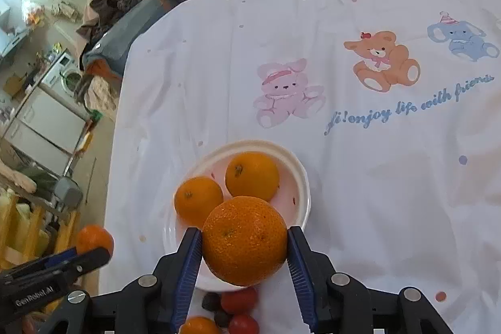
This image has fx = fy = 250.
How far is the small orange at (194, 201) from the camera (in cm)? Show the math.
Real size ≈ 6.2 cm
Edges: (181, 218), (212, 179)
Apparent size = √((212 − 181)² + (218 − 179)²) = 50 px
Depth = focal length × real size / apparent size = 250 × 6.2 / 50 = 31.0 cm
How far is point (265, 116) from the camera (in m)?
0.360
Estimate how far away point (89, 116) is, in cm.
236.4
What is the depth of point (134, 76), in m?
0.499
